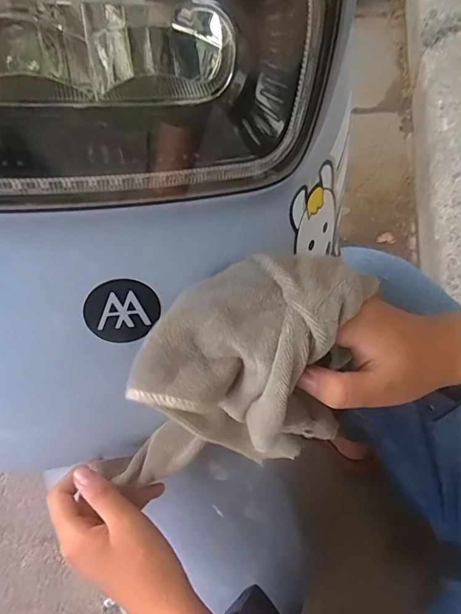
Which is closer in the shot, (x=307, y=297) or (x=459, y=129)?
(x=307, y=297)

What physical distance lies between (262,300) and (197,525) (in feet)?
1.003

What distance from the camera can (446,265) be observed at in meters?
0.802

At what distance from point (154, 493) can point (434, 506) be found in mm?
287

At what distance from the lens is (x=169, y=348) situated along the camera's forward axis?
22.7 centimetres

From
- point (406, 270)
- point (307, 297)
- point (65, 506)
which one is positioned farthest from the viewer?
point (406, 270)

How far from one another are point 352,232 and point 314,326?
0.980 m

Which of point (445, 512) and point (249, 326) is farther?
point (445, 512)

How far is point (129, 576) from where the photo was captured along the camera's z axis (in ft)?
0.818

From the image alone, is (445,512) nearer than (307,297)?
No

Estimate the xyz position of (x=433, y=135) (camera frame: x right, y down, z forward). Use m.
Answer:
(0.445, -0.356, 0.994)

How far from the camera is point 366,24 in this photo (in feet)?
5.103

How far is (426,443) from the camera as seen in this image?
0.415 meters

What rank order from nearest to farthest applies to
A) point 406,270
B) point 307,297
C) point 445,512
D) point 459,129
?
1. point 307,297
2. point 445,512
3. point 406,270
4. point 459,129

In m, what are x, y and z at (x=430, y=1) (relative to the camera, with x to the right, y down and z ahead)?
(0.512, -0.753, 1.217)

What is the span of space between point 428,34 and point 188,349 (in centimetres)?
126.9

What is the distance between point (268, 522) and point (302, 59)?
1.352ft

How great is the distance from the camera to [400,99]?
1.343 meters

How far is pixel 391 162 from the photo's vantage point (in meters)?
1.185

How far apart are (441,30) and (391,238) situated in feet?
1.719

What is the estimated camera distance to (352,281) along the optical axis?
0.712 feet

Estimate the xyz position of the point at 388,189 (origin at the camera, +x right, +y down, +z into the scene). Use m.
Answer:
(0.409, -0.284, 1.159)

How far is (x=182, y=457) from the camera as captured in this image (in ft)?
0.965
